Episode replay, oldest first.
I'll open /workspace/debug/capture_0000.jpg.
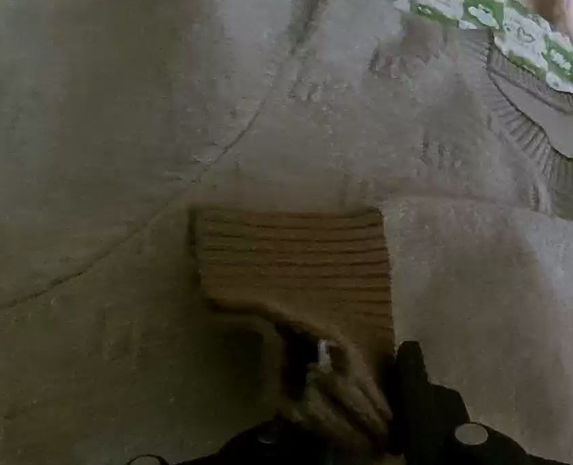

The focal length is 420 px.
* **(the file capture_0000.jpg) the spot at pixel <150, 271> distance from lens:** 12.4 cm
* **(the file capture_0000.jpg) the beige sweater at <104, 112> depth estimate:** 14.8 cm
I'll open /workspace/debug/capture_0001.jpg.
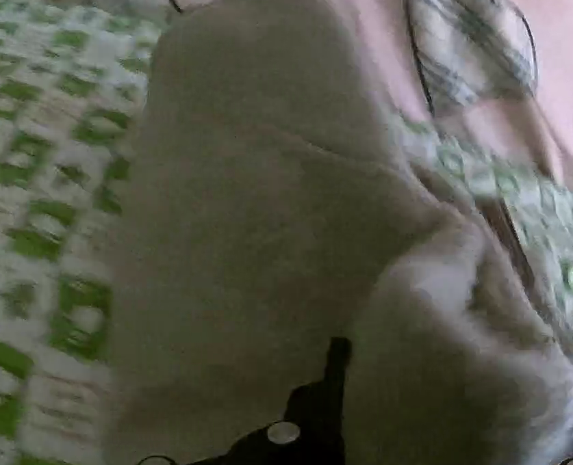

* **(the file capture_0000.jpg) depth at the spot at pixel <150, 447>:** 10.4 cm
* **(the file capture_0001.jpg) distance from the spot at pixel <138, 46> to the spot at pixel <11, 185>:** 18.7 cm
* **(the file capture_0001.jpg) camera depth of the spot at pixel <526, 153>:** 48.9 cm
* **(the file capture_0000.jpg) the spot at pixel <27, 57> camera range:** 15.1 cm
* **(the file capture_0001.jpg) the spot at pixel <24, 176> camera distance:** 23.2 cm
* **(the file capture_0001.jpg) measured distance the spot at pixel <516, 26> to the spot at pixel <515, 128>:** 13.7 cm
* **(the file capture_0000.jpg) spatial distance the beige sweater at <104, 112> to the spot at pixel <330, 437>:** 13.6 cm
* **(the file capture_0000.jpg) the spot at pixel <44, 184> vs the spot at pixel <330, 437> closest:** The spot at pixel <330, 437>
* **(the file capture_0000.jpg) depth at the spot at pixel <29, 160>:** 13.5 cm
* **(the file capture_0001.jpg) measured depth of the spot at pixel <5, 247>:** 19.6 cm
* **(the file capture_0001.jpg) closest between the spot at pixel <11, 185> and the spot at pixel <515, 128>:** The spot at pixel <11, 185>
